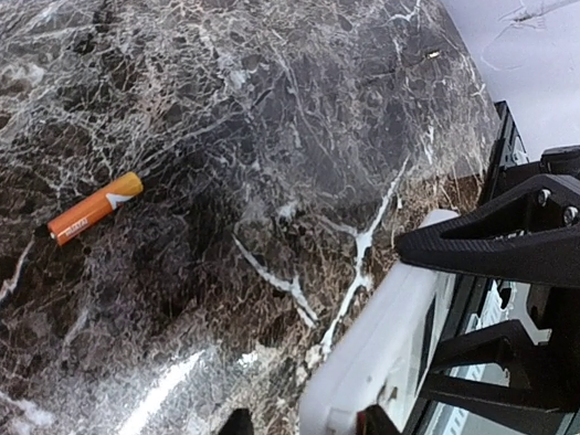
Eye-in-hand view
The camera sees pixel 45,60 at a depth of 0.135 m.
The distance from the camera to pixel 399,337 is 0.089 m.
The depth of pixel 179,28 exceeds that of pixel 117,113 by 0.026 m.
Seen from the camera, pixel 296,213 lies at a depth of 0.217 m.
Along the camera's viewing axis, pixel 234,425 is 0.078 m out.
Relative to the camera, pixel 555,98 sits at a depth of 0.520 m.
